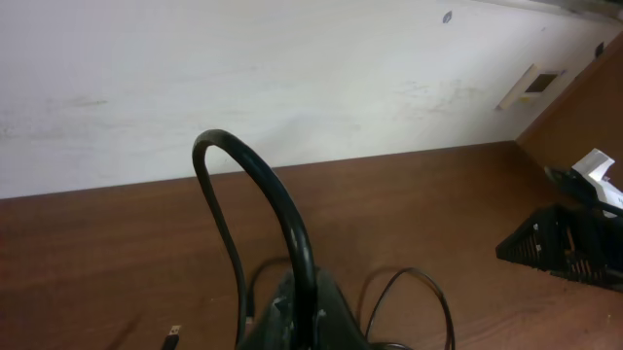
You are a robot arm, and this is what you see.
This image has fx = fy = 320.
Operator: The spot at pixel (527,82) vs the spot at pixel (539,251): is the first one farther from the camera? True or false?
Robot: true
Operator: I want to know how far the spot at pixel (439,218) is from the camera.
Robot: 67.9 centimeters
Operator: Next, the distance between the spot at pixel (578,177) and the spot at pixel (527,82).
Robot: 55.4 centimeters
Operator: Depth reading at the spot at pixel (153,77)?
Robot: 41.7 centimeters
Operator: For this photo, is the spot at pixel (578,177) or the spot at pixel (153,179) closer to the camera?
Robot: the spot at pixel (578,177)
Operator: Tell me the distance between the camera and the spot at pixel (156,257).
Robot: 46.8 centimeters
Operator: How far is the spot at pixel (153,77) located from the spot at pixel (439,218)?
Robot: 59.5 centimeters
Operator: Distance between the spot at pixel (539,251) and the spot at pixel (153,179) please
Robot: 56.2 centimeters
